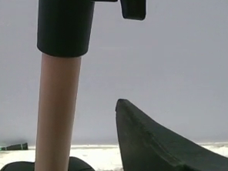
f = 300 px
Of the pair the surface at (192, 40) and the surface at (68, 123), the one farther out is the surface at (192, 40).
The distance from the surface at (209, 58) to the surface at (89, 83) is 279 mm.
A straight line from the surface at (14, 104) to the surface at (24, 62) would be 99 mm long.
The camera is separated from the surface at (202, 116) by 787 mm.
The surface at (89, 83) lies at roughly 656 mm from the camera.
